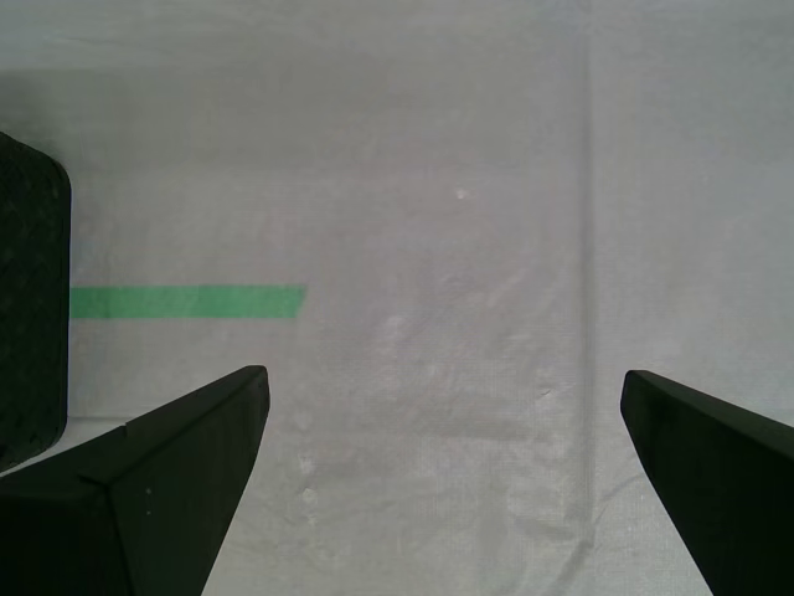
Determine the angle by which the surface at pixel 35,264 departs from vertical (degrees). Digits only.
3

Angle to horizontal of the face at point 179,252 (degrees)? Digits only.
0

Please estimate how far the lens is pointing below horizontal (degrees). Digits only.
87

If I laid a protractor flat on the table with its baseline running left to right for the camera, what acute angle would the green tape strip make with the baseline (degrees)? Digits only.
0

